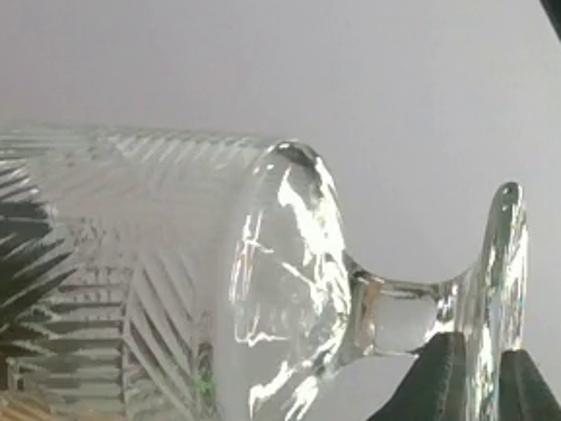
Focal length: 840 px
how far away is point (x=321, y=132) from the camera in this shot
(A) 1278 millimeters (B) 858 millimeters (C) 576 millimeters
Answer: (B) 858 millimeters
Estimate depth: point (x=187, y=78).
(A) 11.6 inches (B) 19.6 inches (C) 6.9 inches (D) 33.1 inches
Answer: (D) 33.1 inches
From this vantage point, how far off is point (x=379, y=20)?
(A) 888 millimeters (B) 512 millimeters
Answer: (A) 888 millimeters
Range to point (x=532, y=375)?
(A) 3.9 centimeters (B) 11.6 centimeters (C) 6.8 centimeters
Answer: (B) 11.6 centimeters
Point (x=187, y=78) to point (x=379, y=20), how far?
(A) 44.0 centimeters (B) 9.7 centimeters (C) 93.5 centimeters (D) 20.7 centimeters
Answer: (D) 20.7 centimeters
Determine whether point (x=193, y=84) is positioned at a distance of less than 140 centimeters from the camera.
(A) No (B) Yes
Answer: (B) Yes
